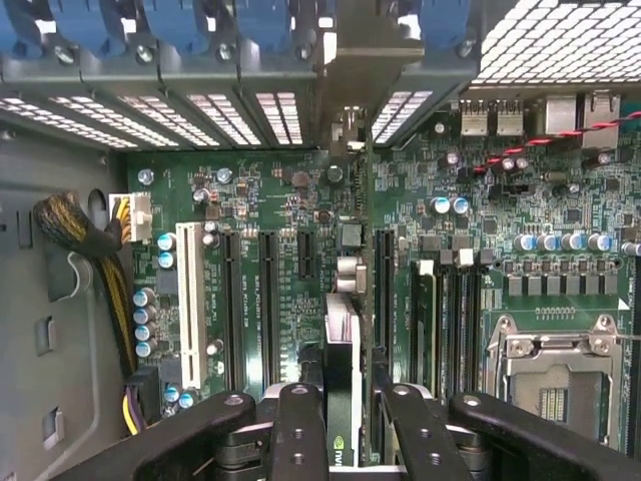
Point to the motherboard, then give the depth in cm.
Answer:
[301, 199], 21.0 cm

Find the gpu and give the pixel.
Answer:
(343, 391)

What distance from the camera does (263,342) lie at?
0.214m

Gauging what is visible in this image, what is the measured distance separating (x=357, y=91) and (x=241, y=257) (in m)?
0.122

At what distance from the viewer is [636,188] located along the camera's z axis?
0.211 meters

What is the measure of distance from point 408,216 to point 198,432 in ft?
0.508

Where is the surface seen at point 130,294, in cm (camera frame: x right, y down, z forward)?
(-9.9, 2.6, 20.6)

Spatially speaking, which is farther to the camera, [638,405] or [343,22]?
[638,405]

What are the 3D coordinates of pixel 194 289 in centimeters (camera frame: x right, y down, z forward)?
(-6.3, 2.2, 20.0)

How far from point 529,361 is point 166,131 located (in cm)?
21.4

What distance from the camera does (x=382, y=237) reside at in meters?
0.203

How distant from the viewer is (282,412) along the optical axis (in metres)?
0.096

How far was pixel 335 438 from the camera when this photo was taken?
4.77 inches

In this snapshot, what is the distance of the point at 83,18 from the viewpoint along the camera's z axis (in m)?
0.083

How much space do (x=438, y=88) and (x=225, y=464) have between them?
0.114 m

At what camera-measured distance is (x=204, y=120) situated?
14.6 centimetres

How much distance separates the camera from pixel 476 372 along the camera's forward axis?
0.703 feet

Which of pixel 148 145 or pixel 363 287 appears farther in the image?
pixel 148 145

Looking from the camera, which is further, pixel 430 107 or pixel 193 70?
pixel 430 107
